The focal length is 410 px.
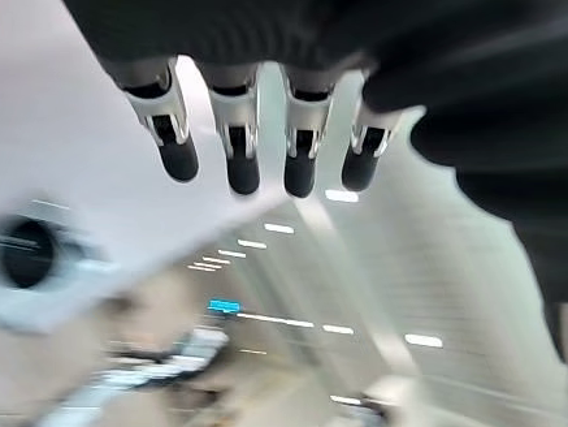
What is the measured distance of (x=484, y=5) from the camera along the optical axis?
76 millimetres

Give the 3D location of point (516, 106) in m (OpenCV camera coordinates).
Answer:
(0.050, -0.023, 0.090)

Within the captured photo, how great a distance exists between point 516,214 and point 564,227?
12 millimetres

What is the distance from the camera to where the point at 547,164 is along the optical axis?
9.6cm

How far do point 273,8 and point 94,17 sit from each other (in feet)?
0.171

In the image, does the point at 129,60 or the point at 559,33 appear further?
the point at 129,60

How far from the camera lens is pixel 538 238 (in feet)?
0.407

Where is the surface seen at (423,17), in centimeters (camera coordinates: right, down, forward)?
(2.6, -3.6, 8.1)

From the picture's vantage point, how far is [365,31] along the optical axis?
8.9cm

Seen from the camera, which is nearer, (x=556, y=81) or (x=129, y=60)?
(x=556, y=81)

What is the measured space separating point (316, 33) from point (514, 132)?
0.163 feet

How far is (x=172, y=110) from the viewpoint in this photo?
180 mm

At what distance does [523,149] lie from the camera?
0.308 feet

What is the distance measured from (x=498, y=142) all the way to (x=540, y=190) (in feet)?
0.077

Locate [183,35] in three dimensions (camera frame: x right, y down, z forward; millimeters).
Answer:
(-25, -45, 115)

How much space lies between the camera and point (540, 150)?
9.2 cm

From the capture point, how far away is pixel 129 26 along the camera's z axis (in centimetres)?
11.7

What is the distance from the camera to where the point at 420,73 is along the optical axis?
0.091 metres

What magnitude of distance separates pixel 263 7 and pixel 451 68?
0.043 meters

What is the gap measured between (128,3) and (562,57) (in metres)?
0.097
